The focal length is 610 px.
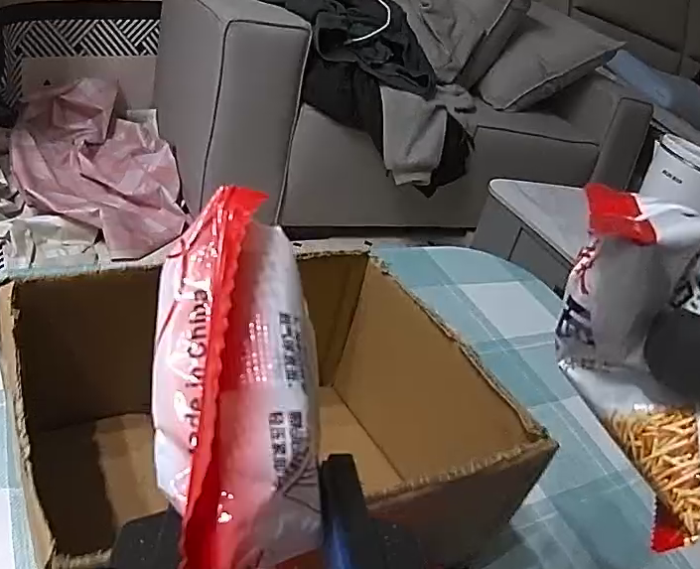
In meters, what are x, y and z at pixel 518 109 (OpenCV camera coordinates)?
(0.627, -0.636, 2.120)

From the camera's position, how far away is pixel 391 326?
400mm

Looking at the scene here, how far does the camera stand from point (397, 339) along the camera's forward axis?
0.397 m

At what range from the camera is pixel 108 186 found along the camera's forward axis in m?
1.764

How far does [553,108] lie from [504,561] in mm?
2180

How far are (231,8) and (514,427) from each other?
152.4cm

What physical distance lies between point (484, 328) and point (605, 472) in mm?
206

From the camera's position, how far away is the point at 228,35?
1439 millimetres

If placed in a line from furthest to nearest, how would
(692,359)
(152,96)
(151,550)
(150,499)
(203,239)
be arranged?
1. (152,96)
2. (150,499)
3. (692,359)
4. (203,239)
5. (151,550)

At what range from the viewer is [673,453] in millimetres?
172

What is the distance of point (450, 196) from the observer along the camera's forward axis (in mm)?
1983

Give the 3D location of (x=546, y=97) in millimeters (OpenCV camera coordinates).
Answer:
(741, -689, 2119)

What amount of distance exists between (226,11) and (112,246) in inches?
28.89

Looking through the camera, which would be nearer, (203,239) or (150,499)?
(203,239)

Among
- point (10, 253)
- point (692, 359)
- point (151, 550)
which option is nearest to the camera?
point (151, 550)

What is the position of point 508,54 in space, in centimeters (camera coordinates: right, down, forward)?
(58.7, -82.4, 204.6)

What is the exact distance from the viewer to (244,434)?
0.096 m

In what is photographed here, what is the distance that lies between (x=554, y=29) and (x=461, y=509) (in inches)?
86.39

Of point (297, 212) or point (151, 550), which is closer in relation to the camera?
point (151, 550)

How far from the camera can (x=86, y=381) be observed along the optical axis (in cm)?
36.7

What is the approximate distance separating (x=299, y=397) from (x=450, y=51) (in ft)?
6.612

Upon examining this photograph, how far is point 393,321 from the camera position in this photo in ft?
1.311

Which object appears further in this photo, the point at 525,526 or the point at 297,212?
the point at 297,212
